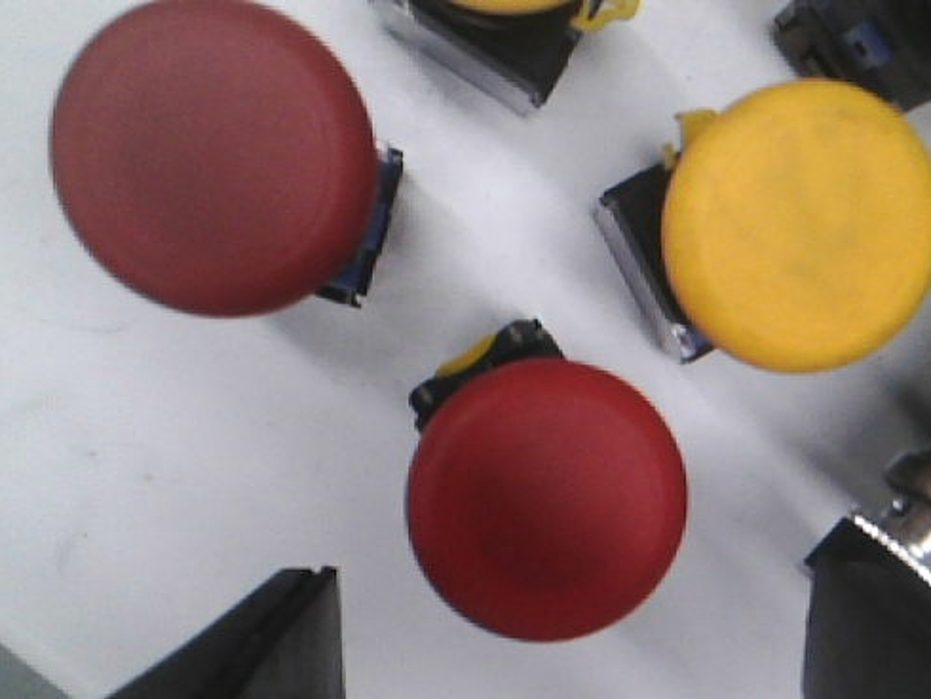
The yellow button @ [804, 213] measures 3.9cm across.
